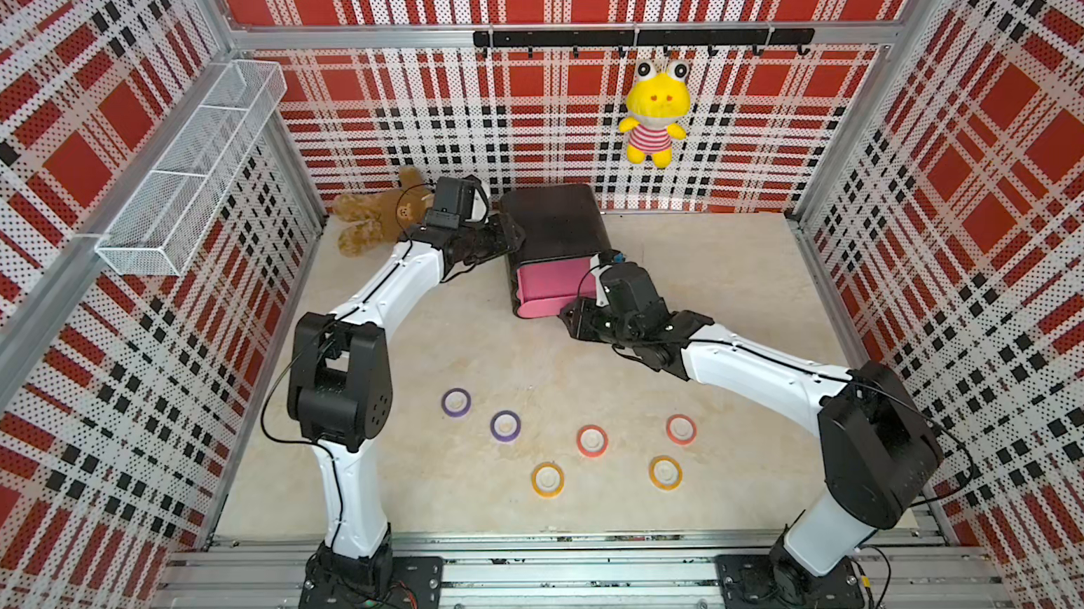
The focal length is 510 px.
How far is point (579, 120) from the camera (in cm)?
110.3
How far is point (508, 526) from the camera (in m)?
0.811
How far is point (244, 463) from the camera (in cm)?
87.9
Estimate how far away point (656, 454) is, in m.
0.874
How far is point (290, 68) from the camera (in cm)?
98.2
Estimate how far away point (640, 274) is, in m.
0.677
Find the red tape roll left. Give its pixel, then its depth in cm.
(592, 441), 89.2 cm
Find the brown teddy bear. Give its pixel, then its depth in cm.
(373, 220), 114.5 cm
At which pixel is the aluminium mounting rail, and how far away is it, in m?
(674, 581), 0.762 m
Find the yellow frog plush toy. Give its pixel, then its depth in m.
(658, 99), 0.934 m
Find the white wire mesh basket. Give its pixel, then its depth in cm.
(244, 94), 91.4 cm
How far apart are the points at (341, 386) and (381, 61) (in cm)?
68.2
